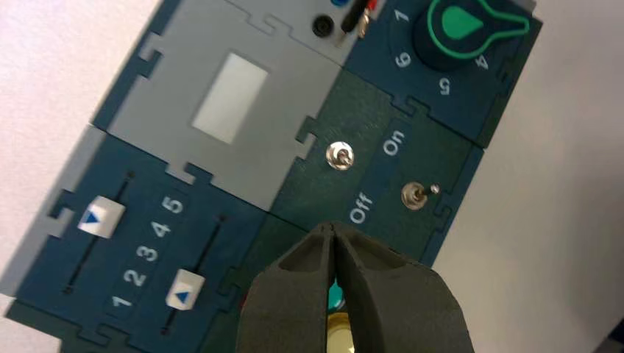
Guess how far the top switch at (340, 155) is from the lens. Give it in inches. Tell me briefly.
It's 7.6 in away.
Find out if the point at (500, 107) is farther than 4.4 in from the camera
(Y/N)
Y
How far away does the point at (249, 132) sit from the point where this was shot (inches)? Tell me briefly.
Roughly 7.4 in from the viewpoint.
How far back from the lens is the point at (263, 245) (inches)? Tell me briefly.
Around 7.3 in.
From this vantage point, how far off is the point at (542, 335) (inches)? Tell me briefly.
Somewhere near 8.5 in.
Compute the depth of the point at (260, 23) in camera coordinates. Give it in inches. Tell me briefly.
It's 7.4 in away.
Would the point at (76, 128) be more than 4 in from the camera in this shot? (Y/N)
Y
